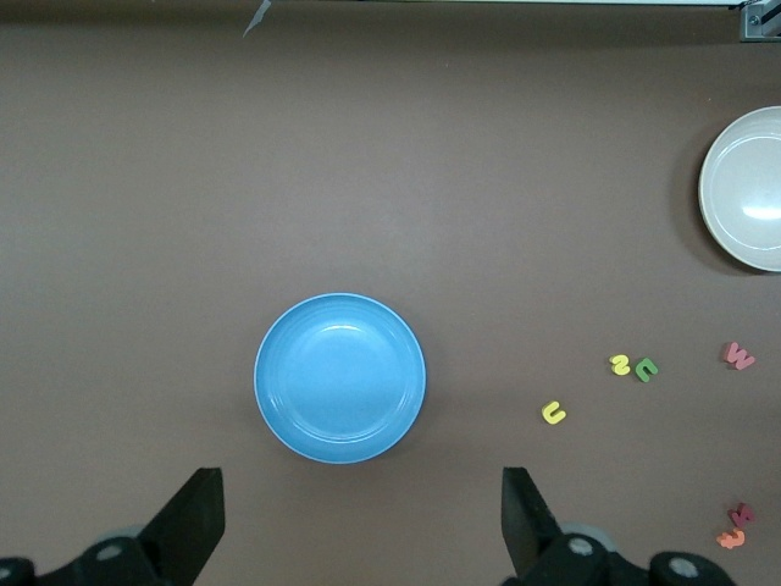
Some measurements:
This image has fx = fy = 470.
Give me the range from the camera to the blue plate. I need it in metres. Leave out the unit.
0.562
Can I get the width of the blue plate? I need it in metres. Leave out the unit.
0.196
